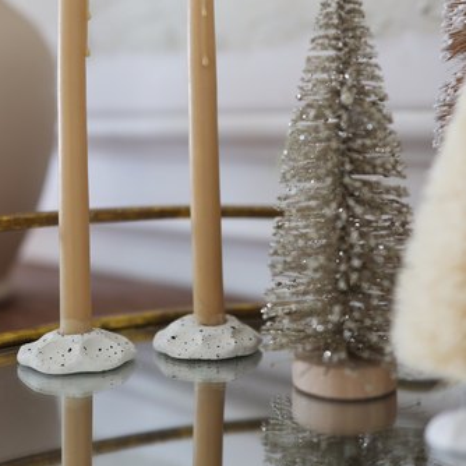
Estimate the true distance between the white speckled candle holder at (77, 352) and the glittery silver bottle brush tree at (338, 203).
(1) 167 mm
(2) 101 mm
1
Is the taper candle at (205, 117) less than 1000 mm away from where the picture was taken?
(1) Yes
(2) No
1
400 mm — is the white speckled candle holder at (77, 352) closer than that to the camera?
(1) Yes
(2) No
2
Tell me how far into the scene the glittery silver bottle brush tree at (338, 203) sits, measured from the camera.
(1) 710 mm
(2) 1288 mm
1
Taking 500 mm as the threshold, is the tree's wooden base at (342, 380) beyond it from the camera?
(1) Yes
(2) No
1
